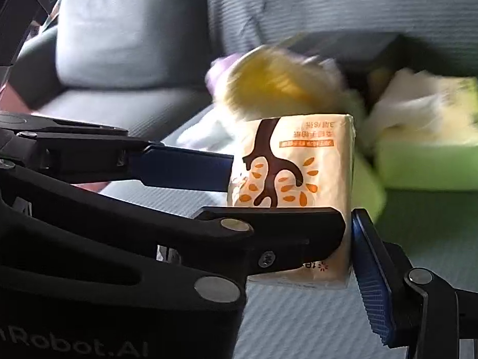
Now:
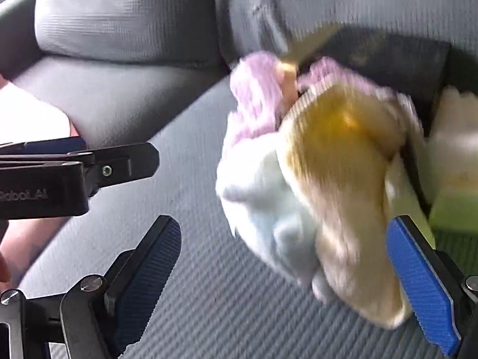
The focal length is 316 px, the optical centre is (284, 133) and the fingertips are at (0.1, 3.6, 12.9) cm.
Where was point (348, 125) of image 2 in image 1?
[281, 87]
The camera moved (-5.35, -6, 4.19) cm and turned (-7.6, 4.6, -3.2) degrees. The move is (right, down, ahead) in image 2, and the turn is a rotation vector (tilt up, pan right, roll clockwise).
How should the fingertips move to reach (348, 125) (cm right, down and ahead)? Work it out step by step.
Match in image 1: (281, 87)
Lens distortion: small
Corrected for the turn = (281, 87) rotated by (7.6, -4.6, 3.2) degrees = (259, 42)
Shift in x = 259 - 348 = -89 px
Pixels from centre = 259 - 284 = -25 px
Depth = (focal length × move right - pixels from centre × move ahead) / shift = (316 × (-5.35) - (-25) × 4.19) / (-89) = (-1690.6 - (-104.75)) / (-89) = -1585.85 / (-89) = 17.8 cm
Right of the camera = (x - centre x) × depth / focal length = (348 - 284) × 17.8 / 316 = 3.6 cm
Down from the camera = (y - centre y) × depth / focal length = (125 - 133) × 17.8 / 316 = -0.5 cm
From the fingertips = (right, down, depth) - fingertips = (3.6, -0.5, 17.8) - (0.1, 3.6, 12.9) = (3.5, -4.1, 4.9) cm
If I closed now, would that point be between the fingertips? no
